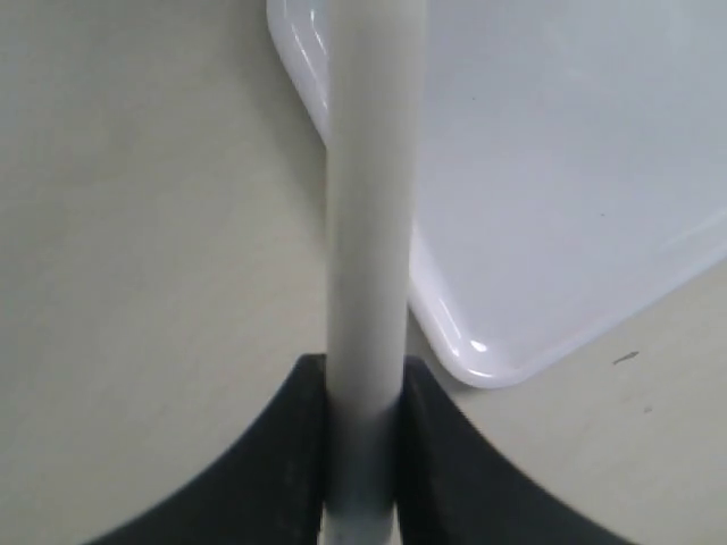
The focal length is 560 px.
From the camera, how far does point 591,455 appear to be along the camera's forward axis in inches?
10.60

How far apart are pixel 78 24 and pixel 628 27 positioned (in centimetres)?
20.7

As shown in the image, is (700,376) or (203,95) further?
(700,376)

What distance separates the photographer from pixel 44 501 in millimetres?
219

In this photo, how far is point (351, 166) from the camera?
0.247 feet

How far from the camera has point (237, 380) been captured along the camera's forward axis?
0.23 meters

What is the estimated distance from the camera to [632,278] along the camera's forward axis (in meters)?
0.25

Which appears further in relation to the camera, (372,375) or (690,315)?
(690,315)

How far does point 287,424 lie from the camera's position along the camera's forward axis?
86 millimetres

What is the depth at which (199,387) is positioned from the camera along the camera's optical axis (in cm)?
22.3

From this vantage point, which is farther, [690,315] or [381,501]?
[690,315]

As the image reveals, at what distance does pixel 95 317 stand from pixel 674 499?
28.6 cm

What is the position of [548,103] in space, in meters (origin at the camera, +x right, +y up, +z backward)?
(0.075, 0.058, -0.227)

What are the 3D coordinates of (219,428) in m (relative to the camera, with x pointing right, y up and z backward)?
(-0.057, -0.074, -0.228)

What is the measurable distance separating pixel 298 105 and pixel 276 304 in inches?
3.07

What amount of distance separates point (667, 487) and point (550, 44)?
0.22 m

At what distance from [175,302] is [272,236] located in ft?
0.14

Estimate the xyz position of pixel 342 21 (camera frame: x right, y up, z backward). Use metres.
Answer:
(-0.002, 0.028, -0.070)

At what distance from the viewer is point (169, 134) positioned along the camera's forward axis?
7.95 inches

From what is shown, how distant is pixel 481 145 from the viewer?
0.23 metres

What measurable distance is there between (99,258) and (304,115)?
0.301ft

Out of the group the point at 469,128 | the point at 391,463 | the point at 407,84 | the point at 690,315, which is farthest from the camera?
the point at 690,315

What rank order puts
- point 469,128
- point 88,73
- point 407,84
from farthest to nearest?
point 469,128, point 88,73, point 407,84
